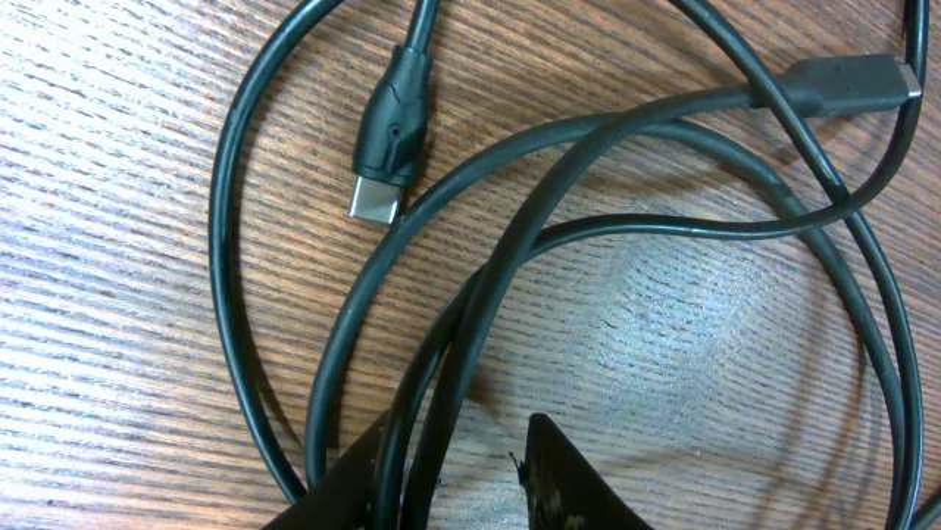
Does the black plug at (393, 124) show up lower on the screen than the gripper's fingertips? No.
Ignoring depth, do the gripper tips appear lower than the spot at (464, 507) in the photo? No.
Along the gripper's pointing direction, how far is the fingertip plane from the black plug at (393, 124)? 0.007 meters in the pointing direction.
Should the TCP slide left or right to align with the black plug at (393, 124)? For the black plug at (393, 124), it's left.
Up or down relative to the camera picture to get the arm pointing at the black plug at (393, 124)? Up, in the camera frame.
